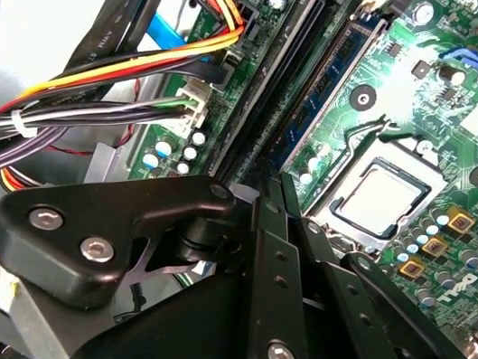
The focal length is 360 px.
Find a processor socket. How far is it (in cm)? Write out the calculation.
Location: (386, 183)
Endpoints: (351, 239), (412, 138)
Size in pixels = √((412 − 351)² + (239 − 138)²) = 118 px
Real size ≈ 6.1 cm
Depth = focal length × real size / size in pixels = 360 × 6.1 / 118 = 18.6 cm
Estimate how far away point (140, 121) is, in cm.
13.1
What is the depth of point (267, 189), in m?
0.144
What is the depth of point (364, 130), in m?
0.167
